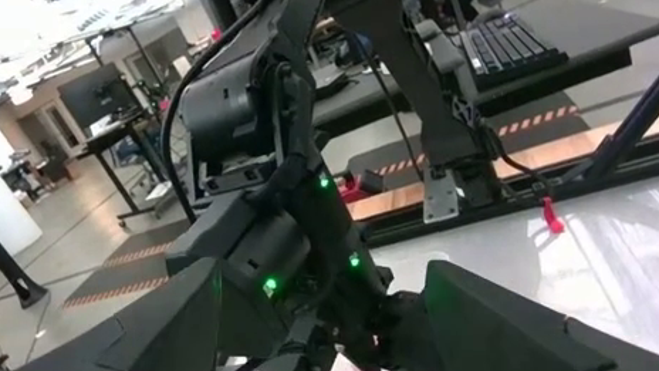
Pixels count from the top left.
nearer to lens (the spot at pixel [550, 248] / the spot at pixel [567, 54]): the spot at pixel [550, 248]
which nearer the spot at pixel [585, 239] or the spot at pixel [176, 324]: the spot at pixel [176, 324]
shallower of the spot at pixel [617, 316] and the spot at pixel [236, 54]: the spot at pixel [236, 54]
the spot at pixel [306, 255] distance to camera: 26.1 centimetres
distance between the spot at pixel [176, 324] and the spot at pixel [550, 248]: 55.7 centimetres
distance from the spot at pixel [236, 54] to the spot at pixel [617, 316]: 40.7 centimetres
